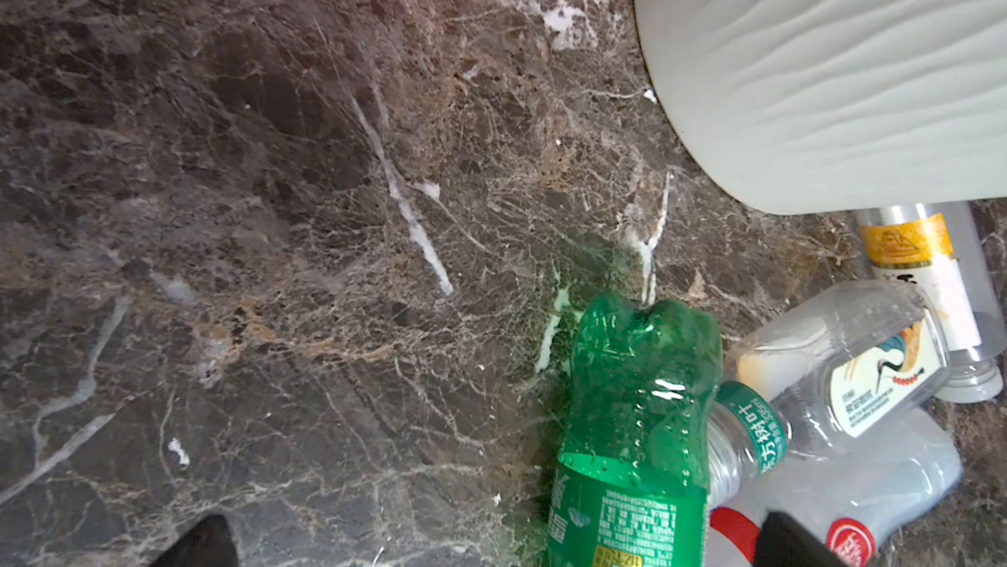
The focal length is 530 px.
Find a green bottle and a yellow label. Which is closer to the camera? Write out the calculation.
Green bottle: pixel (633, 460), depth ≈ 19.4 cm
Yellow label: pixel (910, 244), depth ≈ 33.4 cm
Comparison: 19.4 < 33.4
Closer to the camera: green bottle
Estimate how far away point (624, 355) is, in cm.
20.7
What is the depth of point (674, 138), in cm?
29.7
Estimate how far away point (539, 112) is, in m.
0.256
